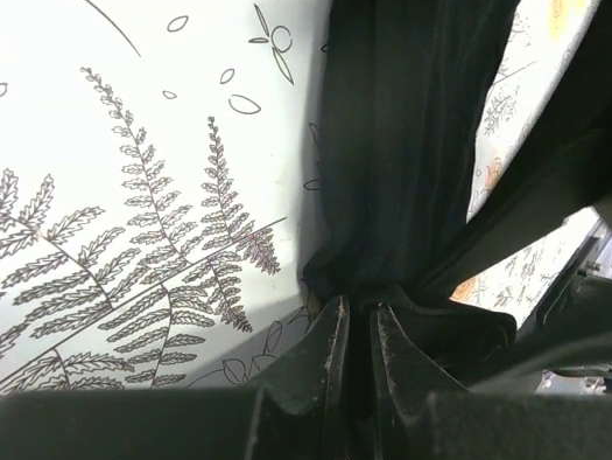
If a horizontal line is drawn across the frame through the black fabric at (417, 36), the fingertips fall below it.
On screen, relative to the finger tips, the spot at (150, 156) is higher.
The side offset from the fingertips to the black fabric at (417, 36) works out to 1.8 centimetres right.
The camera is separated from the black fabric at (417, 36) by 14.3 centimetres.
